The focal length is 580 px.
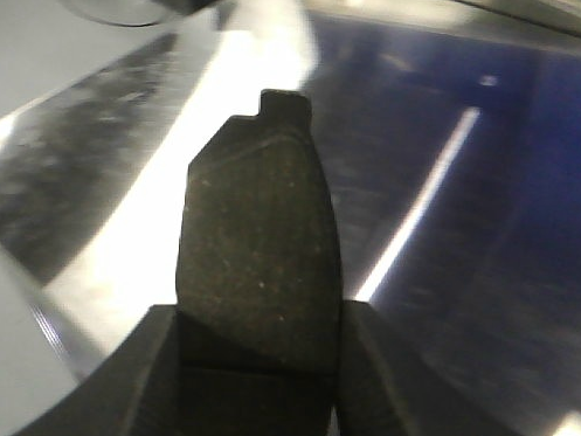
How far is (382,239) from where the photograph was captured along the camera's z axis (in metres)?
0.40

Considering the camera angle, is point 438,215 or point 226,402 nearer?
point 226,402

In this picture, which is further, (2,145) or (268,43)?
(268,43)

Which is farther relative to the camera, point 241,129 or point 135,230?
point 135,230

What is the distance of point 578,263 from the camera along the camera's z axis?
0.39 meters

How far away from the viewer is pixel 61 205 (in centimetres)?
43.5

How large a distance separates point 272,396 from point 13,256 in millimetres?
351

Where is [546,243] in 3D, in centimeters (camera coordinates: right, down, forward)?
(17.0, 1.7, 39.7)

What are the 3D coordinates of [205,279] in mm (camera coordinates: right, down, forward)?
(-17, 12, 113)

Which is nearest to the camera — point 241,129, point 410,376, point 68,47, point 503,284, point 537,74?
point 410,376

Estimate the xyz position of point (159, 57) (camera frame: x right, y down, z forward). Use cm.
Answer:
(-13.1, -16.1, 57.1)

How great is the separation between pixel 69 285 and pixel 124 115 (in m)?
0.20

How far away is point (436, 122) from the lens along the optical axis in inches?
19.27

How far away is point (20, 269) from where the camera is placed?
0.39m

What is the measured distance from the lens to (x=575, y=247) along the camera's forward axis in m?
0.40

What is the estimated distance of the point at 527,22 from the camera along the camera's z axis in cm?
59.6

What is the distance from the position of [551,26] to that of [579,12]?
31 mm

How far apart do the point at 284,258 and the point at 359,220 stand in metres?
0.31

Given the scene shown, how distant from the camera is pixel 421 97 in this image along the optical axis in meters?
0.51

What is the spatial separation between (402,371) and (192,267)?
0.145 feet

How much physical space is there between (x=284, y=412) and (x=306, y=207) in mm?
42

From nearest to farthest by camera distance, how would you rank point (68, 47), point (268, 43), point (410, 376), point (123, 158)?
1. point (410, 376)
2. point (123, 158)
3. point (268, 43)
4. point (68, 47)

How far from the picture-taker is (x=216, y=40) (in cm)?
58.7
